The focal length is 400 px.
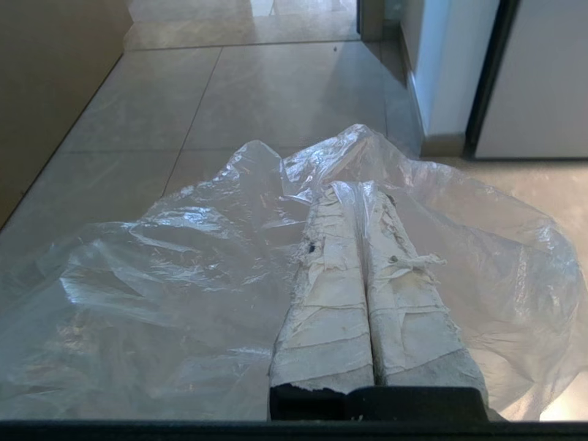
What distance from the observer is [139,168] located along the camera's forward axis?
117.4 centimetres

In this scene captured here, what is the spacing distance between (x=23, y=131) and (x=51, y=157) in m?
0.120

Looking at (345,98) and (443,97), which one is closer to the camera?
(443,97)

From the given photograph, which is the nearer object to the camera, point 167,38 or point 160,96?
point 160,96

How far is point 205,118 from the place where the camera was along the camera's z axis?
4.247 ft

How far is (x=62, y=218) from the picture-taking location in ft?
3.543

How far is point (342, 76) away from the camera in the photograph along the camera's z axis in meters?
1.370

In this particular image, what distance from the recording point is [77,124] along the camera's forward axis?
135.5 cm

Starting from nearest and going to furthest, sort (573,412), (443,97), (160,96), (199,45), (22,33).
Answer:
(573,412), (443,97), (22,33), (160,96), (199,45)

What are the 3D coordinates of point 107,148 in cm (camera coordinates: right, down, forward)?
(-57.1, -22.1, 125.0)

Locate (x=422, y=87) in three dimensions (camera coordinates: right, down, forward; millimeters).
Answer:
(354, -364, 1065)

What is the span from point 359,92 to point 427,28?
33.9cm

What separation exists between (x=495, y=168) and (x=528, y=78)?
0.841 ft

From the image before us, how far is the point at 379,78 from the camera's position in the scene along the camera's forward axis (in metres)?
1.340

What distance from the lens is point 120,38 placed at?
163.8cm

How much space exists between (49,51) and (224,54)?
0.577 meters

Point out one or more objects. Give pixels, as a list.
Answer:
- trash bag (184,270)

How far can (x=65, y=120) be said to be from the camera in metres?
1.304
